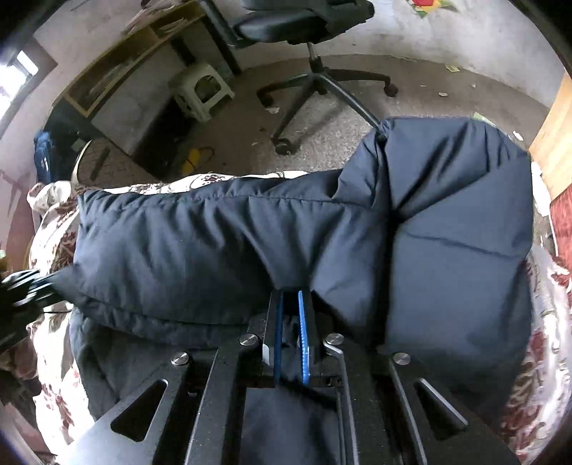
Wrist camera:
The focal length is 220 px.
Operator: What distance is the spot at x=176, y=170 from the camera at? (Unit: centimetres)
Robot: 103.1
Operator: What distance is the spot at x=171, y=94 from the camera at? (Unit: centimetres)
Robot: 107.8
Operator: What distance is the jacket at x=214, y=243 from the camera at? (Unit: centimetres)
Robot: 11.5
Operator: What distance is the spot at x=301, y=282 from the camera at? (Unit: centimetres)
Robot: 12.0
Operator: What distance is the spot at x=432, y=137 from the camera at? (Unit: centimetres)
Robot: 10.9
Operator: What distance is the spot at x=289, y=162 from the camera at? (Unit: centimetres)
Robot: 81.9
